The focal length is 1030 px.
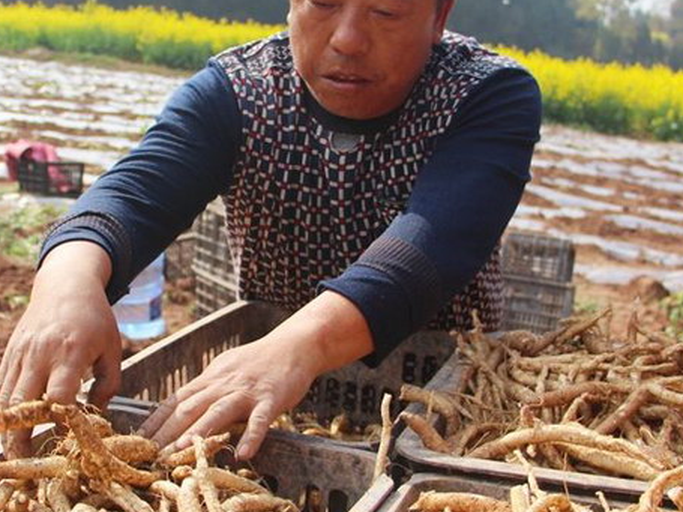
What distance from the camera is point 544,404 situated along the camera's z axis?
2.23 metres

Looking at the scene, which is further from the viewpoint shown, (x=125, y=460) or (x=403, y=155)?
(x=403, y=155)

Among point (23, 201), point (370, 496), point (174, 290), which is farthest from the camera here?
point (23, 201)

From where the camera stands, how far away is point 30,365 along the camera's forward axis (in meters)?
1.97

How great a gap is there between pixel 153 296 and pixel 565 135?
13915mm

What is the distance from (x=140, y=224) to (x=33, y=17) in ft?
89.4

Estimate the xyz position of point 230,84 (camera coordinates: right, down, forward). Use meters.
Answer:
(-0.29, -0.45, 2.68)

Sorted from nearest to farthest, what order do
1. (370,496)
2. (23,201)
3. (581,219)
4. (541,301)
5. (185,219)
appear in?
1. (370,496)
2. (185,219)
3. (541,301)
4. (23,201)
5. (581,219)

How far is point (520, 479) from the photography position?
1.92m

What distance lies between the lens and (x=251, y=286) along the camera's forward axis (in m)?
2.98

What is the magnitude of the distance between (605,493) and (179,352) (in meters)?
1.17

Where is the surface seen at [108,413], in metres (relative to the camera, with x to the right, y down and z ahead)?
(-0.49, 0.33, 2.13)

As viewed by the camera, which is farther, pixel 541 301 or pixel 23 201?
pixel 23 201

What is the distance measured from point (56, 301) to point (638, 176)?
12.2 meters

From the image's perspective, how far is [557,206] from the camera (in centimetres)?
1011

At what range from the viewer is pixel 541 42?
4165 centimetres

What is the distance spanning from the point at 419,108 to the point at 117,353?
100 centimetres

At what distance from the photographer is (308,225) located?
2.74 metres

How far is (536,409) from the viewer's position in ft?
7.37

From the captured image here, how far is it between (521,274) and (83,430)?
330cm

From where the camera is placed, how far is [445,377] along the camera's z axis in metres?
2.39

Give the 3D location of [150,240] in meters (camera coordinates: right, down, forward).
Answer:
(-0.47, -0.04, 2.49)

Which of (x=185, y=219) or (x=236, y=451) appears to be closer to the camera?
(x=236, y=451)
